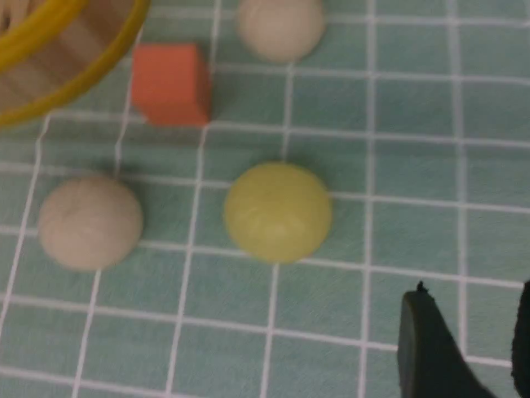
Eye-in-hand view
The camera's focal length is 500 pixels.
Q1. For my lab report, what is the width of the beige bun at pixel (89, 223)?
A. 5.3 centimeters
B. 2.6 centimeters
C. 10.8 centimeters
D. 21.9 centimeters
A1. A

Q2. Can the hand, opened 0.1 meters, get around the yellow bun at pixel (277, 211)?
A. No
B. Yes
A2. B

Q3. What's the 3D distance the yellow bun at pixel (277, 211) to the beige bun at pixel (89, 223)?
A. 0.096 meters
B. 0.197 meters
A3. A

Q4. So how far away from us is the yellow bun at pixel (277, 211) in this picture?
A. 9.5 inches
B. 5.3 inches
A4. A

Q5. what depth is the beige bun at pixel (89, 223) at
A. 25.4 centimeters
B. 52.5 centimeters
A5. A

